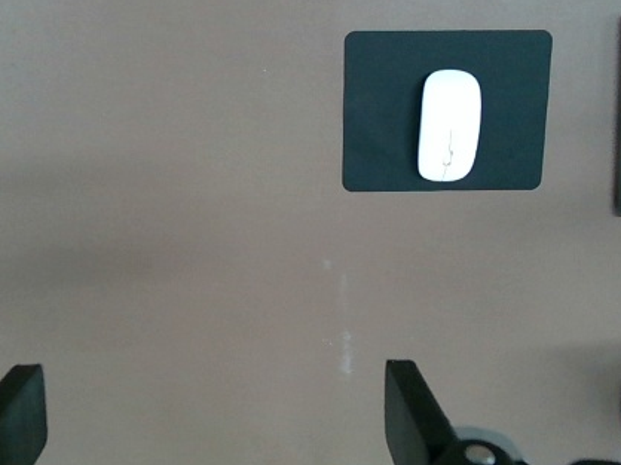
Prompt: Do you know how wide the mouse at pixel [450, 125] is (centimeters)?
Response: Probably around 6.0cm.

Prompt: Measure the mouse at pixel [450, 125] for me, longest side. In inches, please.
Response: That's around 4.4in.

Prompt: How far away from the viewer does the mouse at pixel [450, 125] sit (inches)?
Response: About 22.7in.

